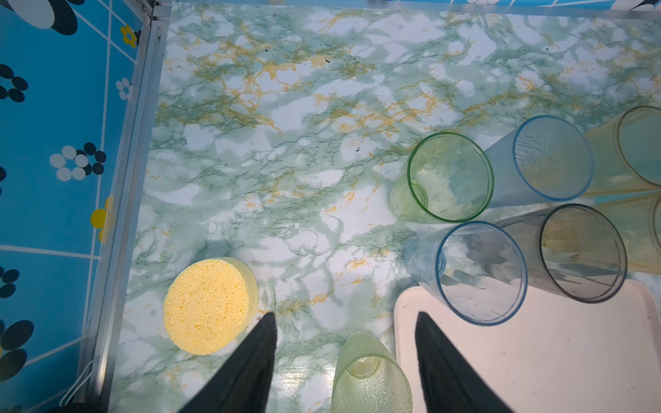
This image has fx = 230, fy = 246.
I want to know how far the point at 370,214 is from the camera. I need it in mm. 350 mm
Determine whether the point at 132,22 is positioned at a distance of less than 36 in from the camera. yep
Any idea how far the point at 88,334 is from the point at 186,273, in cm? 20.9 cm
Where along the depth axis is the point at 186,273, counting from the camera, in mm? 288 mm
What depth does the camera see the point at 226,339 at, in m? 0.277 m
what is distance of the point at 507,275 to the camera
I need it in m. 0.220 m
